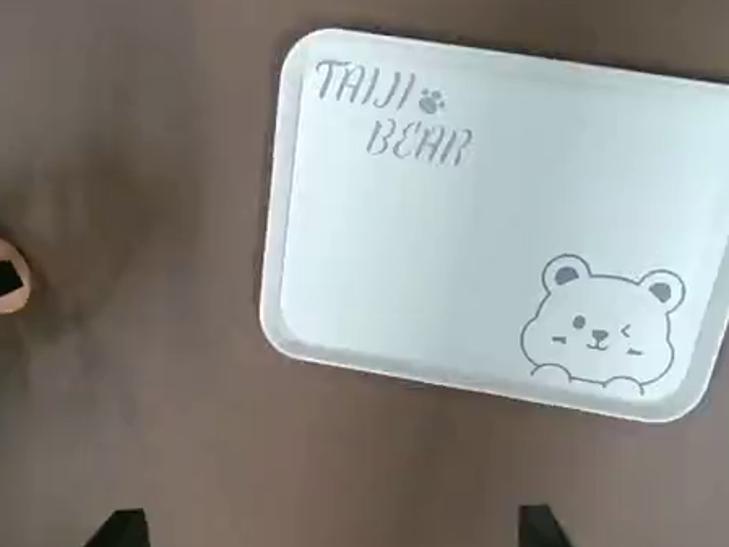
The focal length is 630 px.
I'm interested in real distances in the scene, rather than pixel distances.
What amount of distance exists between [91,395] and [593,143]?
415mm

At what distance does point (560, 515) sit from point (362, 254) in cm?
24.6

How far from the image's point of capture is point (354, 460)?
476 mm

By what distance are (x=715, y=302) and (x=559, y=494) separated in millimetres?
176

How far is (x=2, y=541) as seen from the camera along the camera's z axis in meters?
0.549

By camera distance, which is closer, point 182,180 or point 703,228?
point 703,228

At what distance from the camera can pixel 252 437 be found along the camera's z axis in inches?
19.08

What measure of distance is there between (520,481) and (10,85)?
46.3cm

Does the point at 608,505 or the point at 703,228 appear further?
the point at 608,505

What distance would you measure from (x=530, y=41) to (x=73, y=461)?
1.547ft

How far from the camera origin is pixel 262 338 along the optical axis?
462 millimetres

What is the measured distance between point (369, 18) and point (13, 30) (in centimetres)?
24.5

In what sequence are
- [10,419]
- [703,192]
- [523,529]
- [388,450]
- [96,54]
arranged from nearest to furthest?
[523,529] < [703,192] < [96,54] < [388,450] < [10,419]

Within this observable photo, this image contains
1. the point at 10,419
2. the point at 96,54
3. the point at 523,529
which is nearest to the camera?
the point at 523,529

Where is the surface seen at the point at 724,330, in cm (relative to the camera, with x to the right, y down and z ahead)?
(23.9, 3.8, 41.0)

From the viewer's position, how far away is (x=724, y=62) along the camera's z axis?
1.222 ft

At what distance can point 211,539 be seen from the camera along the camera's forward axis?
0.515 m

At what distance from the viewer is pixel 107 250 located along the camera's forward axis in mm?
464

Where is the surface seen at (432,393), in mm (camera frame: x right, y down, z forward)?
(49, 87, 453)

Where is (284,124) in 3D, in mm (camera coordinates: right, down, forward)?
(-52, -98, 419)

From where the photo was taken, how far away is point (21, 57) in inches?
17.24

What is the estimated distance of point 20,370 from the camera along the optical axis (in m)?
0.502
